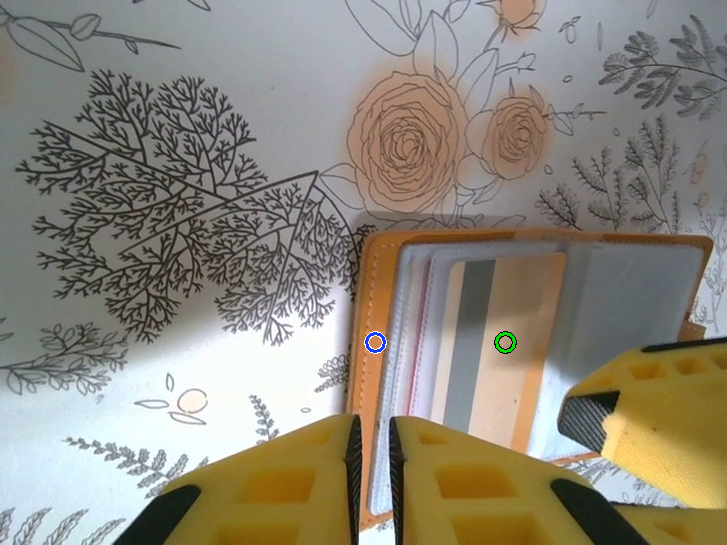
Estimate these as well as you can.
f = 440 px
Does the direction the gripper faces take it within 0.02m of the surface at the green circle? No.
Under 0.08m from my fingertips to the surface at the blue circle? Yes.
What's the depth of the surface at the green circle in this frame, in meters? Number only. 0.154
